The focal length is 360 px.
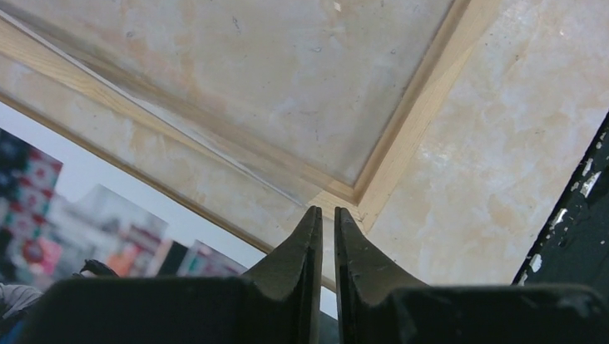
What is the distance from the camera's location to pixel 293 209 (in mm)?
243

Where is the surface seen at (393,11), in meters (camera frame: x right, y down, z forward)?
(0.054, -0.096, 0.209)

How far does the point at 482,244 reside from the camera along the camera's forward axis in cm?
23.2

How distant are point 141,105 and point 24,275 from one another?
159mm

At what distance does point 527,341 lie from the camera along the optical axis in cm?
2.9

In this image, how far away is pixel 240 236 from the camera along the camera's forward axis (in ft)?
0.823

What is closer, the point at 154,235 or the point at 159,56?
the point at 159,56

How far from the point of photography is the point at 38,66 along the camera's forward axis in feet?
0.739

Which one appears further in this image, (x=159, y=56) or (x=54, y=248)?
(x=54, y=248)

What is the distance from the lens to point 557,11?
0.646 ft

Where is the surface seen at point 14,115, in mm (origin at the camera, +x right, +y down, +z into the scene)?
(-192, -38, 249)

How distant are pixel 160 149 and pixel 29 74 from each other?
9.9 centimetres

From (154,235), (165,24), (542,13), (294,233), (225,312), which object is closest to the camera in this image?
(225,312)

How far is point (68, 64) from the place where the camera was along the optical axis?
24.1 centimetres

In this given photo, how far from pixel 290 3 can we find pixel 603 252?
25.4cm

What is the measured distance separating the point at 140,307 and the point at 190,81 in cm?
22.1

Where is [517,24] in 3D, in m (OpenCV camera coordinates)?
(0.126, -0.087, 0.201)

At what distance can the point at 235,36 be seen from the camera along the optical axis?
0.738 ft

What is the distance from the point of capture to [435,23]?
8.17 inches

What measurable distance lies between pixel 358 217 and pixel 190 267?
0.414ft

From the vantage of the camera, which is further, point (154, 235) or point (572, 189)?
point (154, 235)

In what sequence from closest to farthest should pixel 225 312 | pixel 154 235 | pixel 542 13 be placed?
pixel 225 312, pixel 542 13, pixel 154 235

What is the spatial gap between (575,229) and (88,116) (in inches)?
12.95
